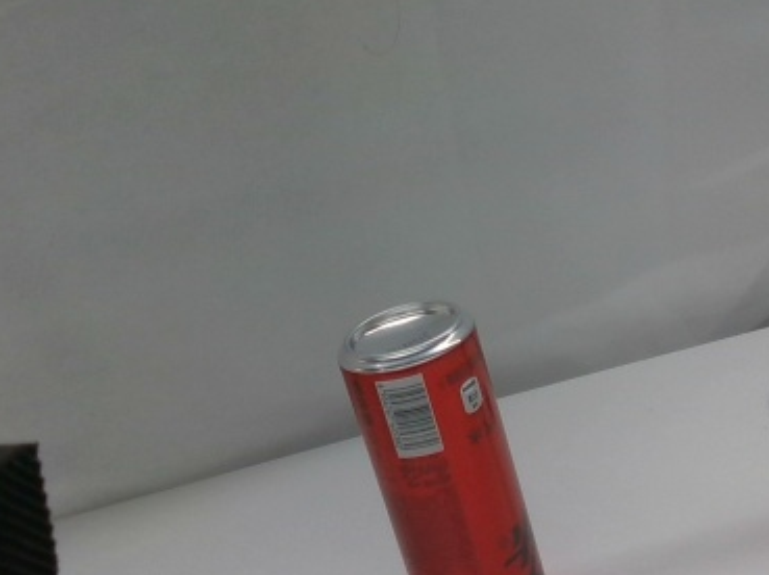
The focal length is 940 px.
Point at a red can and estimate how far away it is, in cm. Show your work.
Pixel: (413, 357)
Edges: (383, 492), (508, 454)
Size in pixels = √((508 − 383)² + (492 − 454)²) = 131 px
True size ≈ 5.0 cm
Depth = focal length × true size / size in pixels = 940 × 5.0 / 131 = 35.9 cm
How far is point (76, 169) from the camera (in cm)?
55.5
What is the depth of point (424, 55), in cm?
55.8
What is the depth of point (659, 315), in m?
0.62
